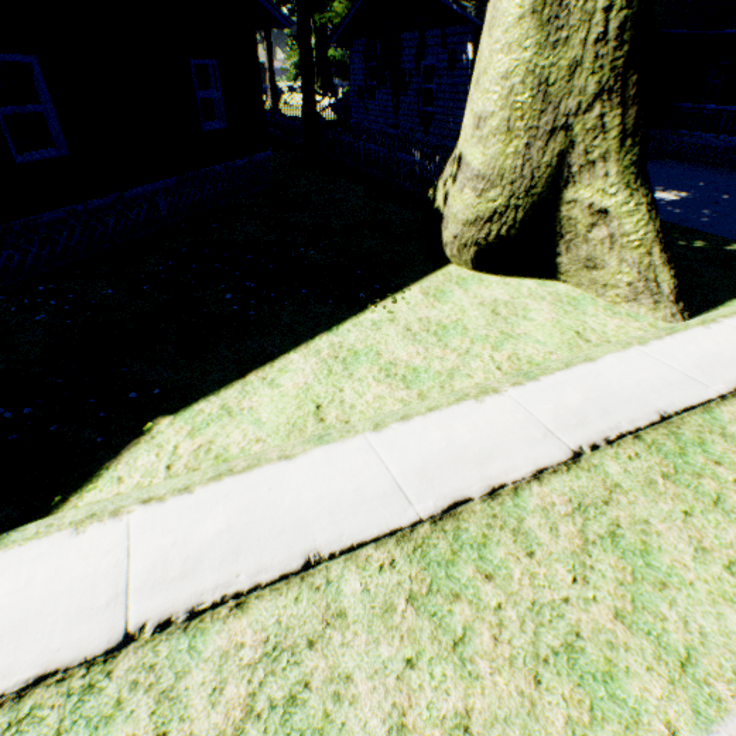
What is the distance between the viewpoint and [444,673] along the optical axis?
2894mm

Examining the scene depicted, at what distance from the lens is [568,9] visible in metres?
6.43

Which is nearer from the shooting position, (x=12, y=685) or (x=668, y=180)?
(x=12, y=685)

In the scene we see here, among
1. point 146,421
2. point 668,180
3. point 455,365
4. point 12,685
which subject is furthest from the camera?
point 668,180

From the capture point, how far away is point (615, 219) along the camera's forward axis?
23.0 feet

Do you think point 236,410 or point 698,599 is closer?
point 698,599

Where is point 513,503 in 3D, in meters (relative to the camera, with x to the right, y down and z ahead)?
(1.27, 1.17, 3.95)

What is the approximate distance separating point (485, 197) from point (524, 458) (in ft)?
17.3

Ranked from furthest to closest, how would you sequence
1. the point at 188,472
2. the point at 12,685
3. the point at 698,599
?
the point at 188,472, the point at 698,599, the point at 12,685

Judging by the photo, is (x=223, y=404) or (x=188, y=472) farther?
(x=223, y=404)

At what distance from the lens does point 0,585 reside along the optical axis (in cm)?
346

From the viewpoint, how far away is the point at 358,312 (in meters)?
7.23

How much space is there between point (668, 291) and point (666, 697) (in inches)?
230

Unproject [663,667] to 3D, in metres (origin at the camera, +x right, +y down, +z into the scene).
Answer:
(1.87, 1.88, 2.88)

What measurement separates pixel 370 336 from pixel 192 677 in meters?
4.52

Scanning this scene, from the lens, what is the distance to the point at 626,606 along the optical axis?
3198 mm

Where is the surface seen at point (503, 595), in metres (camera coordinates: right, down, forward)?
(0.98, 1.63, 3.29)

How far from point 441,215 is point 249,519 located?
289 inches

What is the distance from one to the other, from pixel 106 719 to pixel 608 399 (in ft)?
17.0

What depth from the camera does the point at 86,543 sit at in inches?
147

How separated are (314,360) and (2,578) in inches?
145

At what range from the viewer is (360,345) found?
21.0 feet

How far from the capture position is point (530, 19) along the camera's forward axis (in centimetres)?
664
